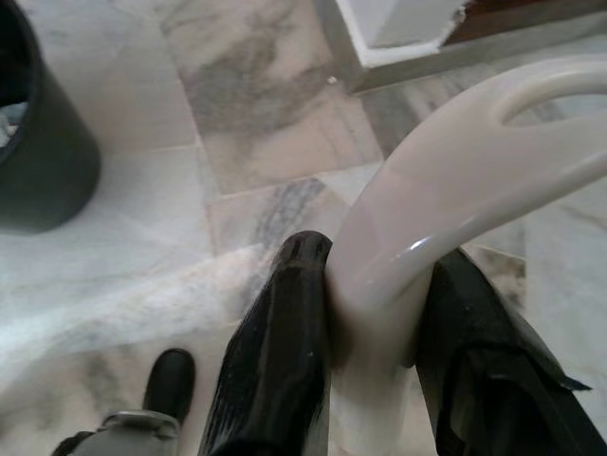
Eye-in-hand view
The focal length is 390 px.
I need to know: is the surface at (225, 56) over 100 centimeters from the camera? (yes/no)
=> No
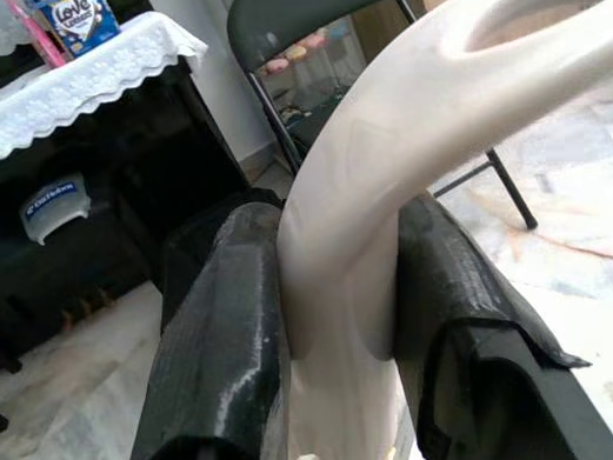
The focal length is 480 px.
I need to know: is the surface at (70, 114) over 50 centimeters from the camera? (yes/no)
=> Yes
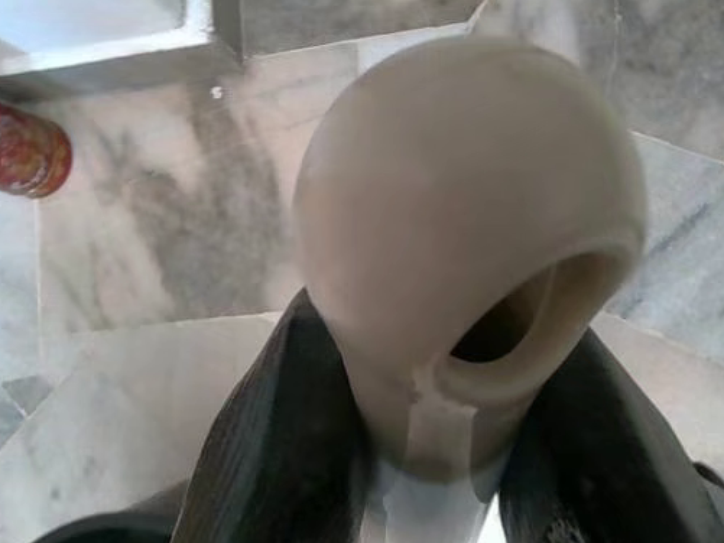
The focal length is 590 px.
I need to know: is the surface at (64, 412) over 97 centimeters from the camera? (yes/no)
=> No
